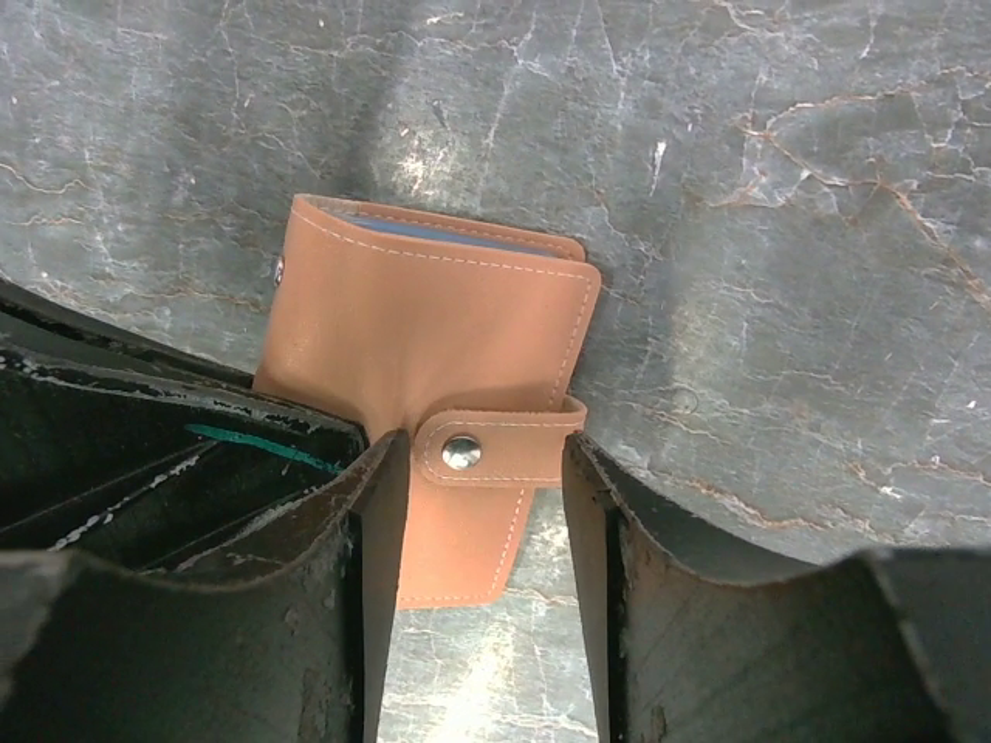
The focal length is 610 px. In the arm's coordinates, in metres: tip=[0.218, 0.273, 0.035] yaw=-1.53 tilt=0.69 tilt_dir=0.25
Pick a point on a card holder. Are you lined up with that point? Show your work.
Card holder: at (435, 325)
Going straight down, the gripper lands at: (484, 445)
Gap right in the picture ≈ -0.010 m
Gap up in the picture ≈ 0.029 m
Picture right, in the arm's axes = (cos(yaw), sin(yaw)) = (cos(-1.53), sin(-1.53)) = (0.041, -0.999)
Picture up, in the arm's axes = (-sin(yaw), cos(yaw)) = (0.999, 0.041)
Move = gap right × picture right + gap up × picture up = -0.010 × (0.041, -0.999) + 0.029 × (0.999, 0.041) = (0.029, 0.011) m
Goal = tip + move = (0.218, 0.273) + (0.029, 0.011) = (0.247, 0.284) m
Distance to move = √(0.029² + 0.011²) = 0.031 m
Lined up (within 0.02 m)? 0.031 ≥ 0.02, so no
